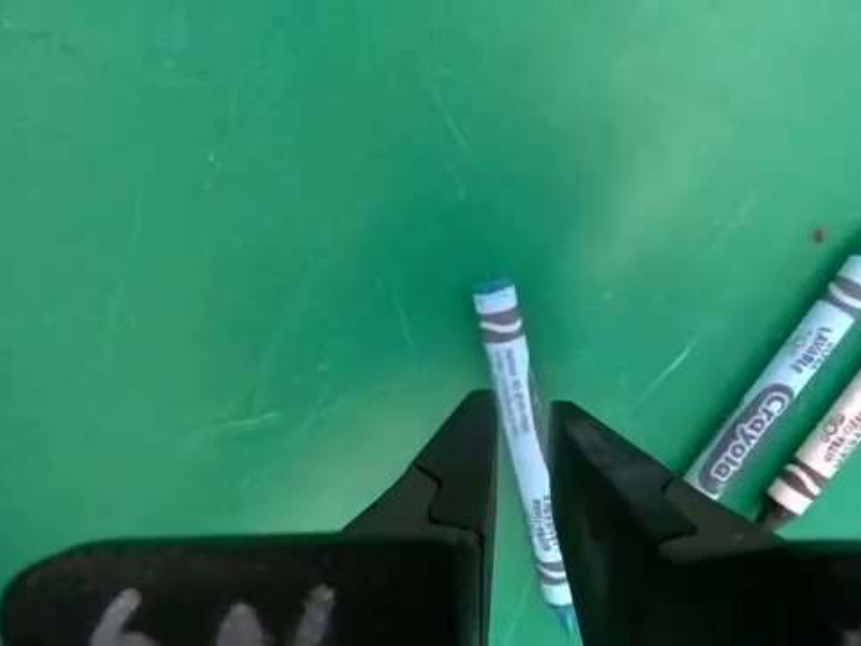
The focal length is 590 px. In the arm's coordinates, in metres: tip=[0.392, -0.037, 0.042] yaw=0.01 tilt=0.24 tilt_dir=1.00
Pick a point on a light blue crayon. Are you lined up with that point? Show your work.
Light blue crayon: at (510, 388)
Where the gripper would land: (524, 408)
Gap right in the image ≈ -0.003 m
Gap up in the image ≈ 0.004 m
Image right, in the arm's axes = (cos(yaw), sin(yaw)) = (cos(0.01), sin(0.01)) = (1.000, 0.010)
Image up, in the arm's axes = (-sin(yaw), cos(yaw)) = (-0.010, 1.000)
Move = gap right × image right + gap up × image up = -0.003 × (1.000, 0.010) + 0.004 × (-0.010, 1.000) = (-0.003, 0.004) m
Target = tip + move = (0.392, -0.037) + (-0.003, 0.004) = (0.389, -0.033) m
Distance to move = √((-0.003)² + 0.004²) = 0.005 m
Lined up (within 0.02 m)? 0.005 < 0.02, so yes
